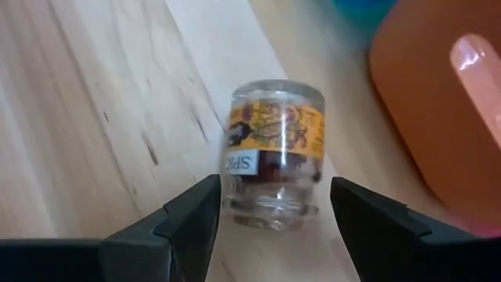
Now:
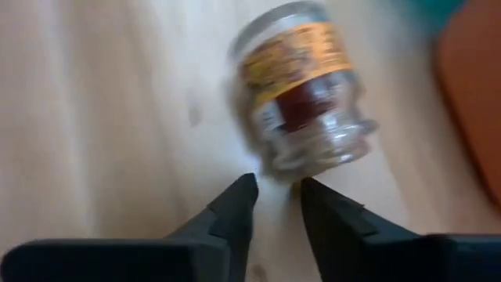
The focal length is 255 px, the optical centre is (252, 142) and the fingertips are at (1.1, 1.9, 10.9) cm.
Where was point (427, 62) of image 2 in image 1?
[360, 72]
